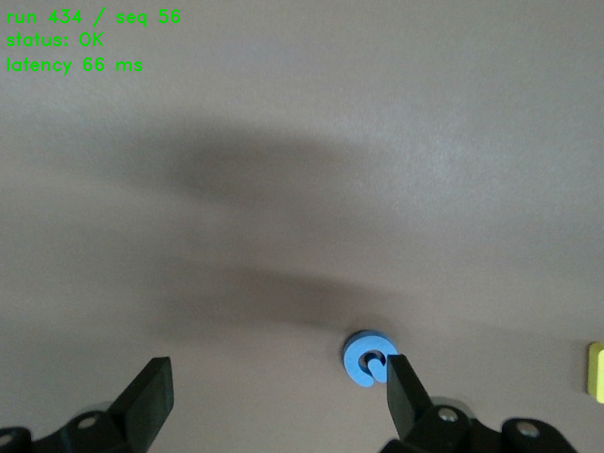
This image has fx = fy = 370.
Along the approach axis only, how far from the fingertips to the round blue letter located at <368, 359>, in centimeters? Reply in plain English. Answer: 4.7 centimeters more.
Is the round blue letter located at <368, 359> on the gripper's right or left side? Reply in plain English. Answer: Hmm, right.
